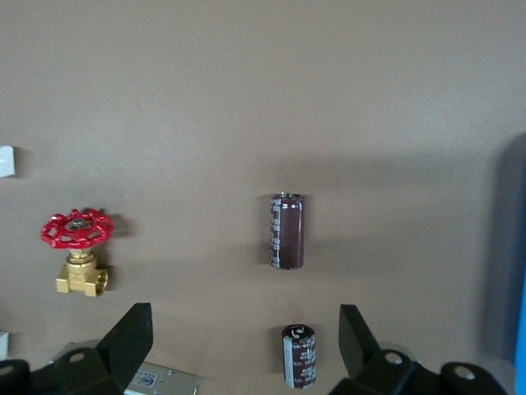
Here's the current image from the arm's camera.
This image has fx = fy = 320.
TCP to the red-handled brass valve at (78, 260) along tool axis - 0.10 m
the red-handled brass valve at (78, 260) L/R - left
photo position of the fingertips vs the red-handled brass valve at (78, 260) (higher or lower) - lower
